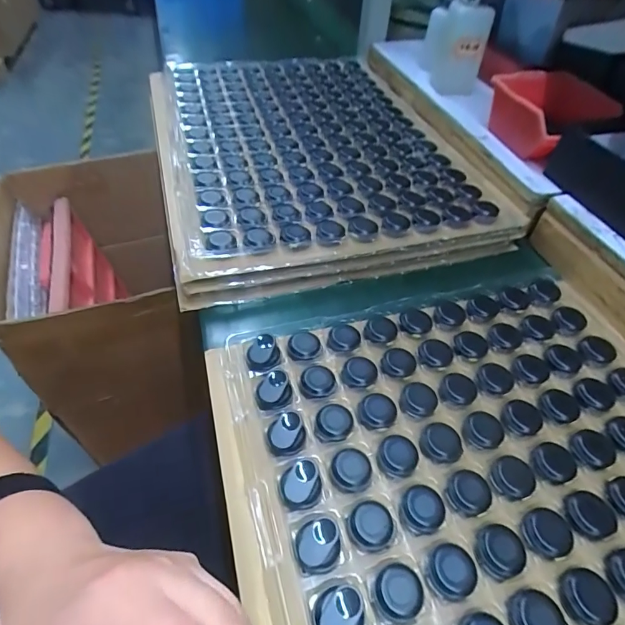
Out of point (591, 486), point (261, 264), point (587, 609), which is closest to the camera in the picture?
point (587, 609)

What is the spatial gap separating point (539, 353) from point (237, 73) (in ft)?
1.933

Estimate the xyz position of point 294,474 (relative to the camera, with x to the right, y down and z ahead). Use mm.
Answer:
(-12, 109, 274)

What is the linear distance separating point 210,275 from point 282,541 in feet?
0.746

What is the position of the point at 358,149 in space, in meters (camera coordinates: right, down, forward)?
(0.059, -0.209, 0.523)

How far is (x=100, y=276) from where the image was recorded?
3.054 feet

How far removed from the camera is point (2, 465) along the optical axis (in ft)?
0.944

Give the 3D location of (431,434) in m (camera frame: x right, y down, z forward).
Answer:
(0.090, 0.092, 0.308)

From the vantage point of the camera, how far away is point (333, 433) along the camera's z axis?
0.994 ft

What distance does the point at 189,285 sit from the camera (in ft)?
1.244

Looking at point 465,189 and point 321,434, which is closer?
point 321,434

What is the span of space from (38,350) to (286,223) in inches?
16.11

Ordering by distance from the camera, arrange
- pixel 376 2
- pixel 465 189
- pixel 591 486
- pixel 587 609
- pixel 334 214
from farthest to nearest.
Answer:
1. pixel 376 2
2. pixel 465 189
3. pixel 334 214
4. pixel 591 486
5. pixel 587 609

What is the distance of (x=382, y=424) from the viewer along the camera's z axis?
31.1 cm

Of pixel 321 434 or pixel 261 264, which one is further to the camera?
pixel 261 264

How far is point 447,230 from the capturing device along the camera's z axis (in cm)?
42.5

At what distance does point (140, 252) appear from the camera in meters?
0.975

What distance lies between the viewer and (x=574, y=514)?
275 millimetres

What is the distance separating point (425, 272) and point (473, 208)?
8.6 centimetres

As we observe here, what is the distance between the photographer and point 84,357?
1.953 feet

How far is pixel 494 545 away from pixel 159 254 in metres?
0.911

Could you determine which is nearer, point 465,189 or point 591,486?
point 591,486

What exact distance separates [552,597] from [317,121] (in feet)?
1.818
